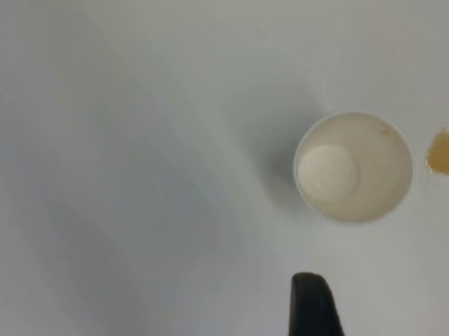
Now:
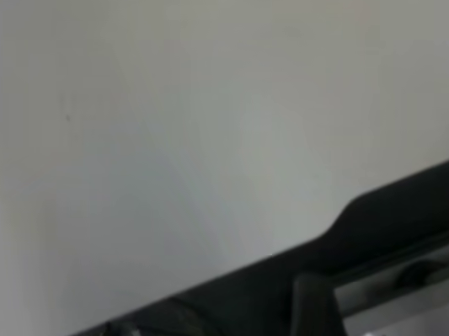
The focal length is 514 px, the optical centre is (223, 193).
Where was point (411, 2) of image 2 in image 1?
out of view
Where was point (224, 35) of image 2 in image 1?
[279, 277]
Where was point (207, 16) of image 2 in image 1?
[259, 260]
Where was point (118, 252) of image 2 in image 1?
out of view
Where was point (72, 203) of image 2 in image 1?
out of view
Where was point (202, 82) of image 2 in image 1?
[262, 328]
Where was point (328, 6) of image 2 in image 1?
[380, 236]
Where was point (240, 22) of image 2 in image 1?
[293, 262]
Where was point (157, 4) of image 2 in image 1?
[208, 254]
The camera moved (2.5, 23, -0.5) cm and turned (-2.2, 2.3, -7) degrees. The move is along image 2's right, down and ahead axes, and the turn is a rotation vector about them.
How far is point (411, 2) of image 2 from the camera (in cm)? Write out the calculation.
In image 1: out of view, so can't triangulate
Estimated depth ≈ 52.5 cm
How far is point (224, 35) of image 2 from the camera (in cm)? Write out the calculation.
In image 1: (279, 277)
Lens distortion: small
With the camera's turn undone = (279, 277) rotated by (2.2, -2.3, 7) degrees = (249, 262)
Shift in y = 262 - 35 = 227 px
Pixels from centre = 262 - 193 = 69 px
Depth = (focal length * move down - pixels from centre * move ahead) / shift = (514 * 23 - 69 * (-0.5)) / 227 = (11822 - (-34.5)) / 227 = 11856.5 / 227 = 52.2 cm
